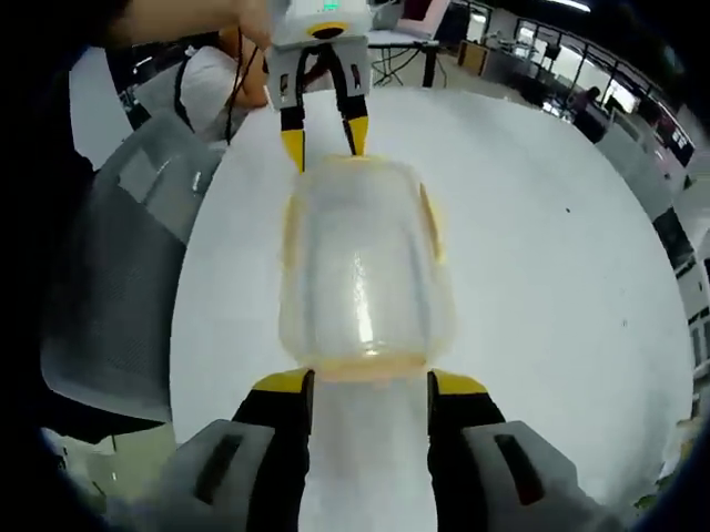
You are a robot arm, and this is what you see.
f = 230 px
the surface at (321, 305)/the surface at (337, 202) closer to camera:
The surface at (321, 305)
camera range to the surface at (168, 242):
0.260 m
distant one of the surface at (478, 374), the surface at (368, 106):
The surface at (368, 106)
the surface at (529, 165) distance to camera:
0.324 m
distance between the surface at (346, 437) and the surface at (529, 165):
0.489 m
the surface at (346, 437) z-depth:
0.157 m
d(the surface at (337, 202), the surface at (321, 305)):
0.104 m
